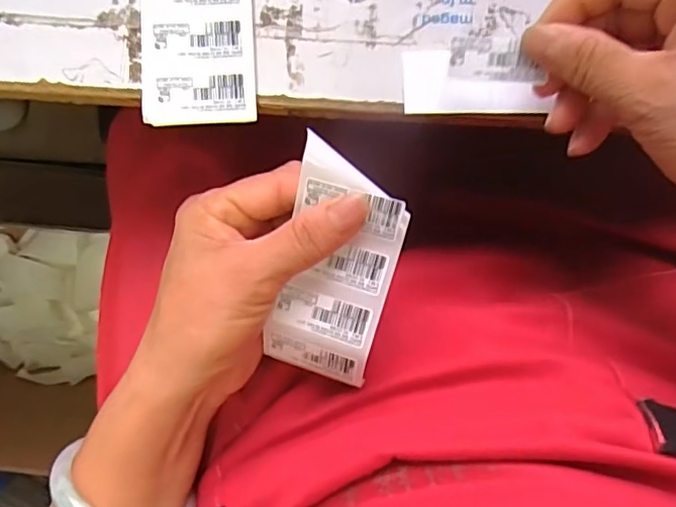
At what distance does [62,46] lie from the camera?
0.285m

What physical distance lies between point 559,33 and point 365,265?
0.420 feet

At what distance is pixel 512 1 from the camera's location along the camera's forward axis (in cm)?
28.5

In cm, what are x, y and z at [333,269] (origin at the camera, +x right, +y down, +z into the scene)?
(-0.2, 0.7, 25.8)

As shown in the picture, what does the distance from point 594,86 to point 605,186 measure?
0.157 metres

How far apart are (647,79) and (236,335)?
191 millimetres

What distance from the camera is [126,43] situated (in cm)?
28.6

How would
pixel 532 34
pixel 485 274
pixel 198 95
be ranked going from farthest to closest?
pixel 485 274, pixel 198 95, pixel 532 34

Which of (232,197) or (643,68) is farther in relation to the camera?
(232,197)

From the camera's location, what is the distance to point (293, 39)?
0.286 metres

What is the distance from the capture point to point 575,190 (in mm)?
375

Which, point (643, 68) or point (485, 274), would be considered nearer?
point (643, 68)

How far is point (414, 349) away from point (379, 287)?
5.4cm

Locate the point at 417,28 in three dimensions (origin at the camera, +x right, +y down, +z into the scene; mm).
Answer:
(40, -114, 286)

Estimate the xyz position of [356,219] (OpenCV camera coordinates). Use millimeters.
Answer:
(8, -15, 243)

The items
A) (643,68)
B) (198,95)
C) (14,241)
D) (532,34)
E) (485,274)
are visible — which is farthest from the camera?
(14,241)

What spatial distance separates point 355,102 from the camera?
0.948 ft

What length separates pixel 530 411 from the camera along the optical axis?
24.3 cm

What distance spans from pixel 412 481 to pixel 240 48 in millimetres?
216

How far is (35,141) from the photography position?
922mm

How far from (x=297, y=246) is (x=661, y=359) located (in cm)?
20.5

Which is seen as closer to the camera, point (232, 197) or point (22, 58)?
point (232, 197)

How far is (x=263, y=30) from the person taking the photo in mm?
285
